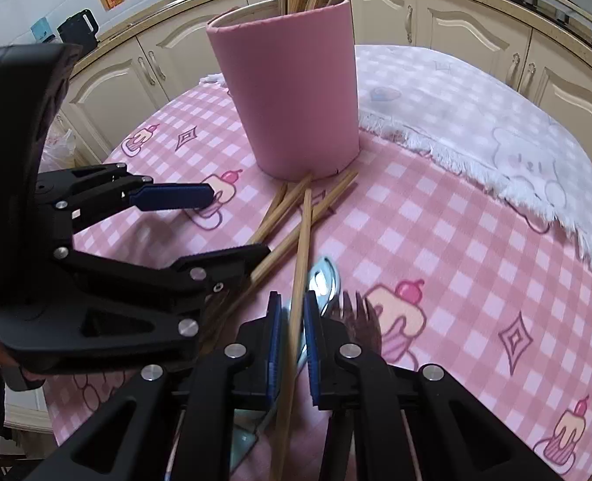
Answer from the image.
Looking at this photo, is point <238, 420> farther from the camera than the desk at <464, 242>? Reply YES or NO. NO
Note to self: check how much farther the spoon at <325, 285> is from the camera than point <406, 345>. ~0.8 inches
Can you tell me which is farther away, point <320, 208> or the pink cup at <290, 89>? point <320, 208>
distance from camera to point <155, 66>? ~30.0 inches
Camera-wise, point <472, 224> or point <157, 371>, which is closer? point <157, 371>
